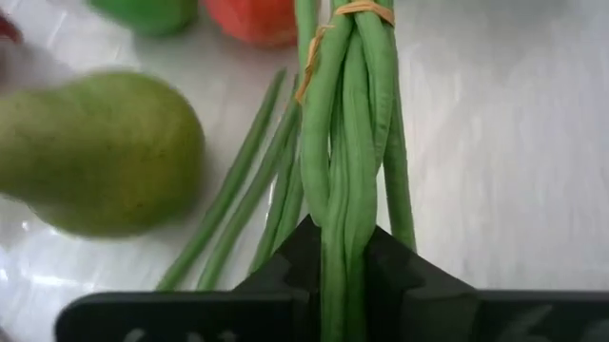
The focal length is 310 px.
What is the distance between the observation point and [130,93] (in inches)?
4.82

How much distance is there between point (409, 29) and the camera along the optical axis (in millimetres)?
201

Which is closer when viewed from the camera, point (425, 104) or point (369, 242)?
point (369, 242)

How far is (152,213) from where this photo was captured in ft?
0.426

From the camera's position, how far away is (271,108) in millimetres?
188

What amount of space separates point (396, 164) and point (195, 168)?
92 mm

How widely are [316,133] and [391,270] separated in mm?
42

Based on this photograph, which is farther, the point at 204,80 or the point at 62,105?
the point at 204,80

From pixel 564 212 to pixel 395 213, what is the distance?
118 millimetres

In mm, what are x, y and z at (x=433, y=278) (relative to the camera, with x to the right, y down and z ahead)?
(26, 21, 63)

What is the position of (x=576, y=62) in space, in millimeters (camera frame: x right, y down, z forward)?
(164, -68, 186)

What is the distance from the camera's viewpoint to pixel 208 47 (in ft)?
0.677

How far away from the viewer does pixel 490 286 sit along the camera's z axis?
0.490ft

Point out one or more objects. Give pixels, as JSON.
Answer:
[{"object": "yellow band", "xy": [313, 59]}]

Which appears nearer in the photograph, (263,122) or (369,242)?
(369,242)

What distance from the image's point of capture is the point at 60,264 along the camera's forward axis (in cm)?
16.5

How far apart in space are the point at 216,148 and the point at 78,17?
0.513 feet

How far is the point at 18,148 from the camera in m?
0.095
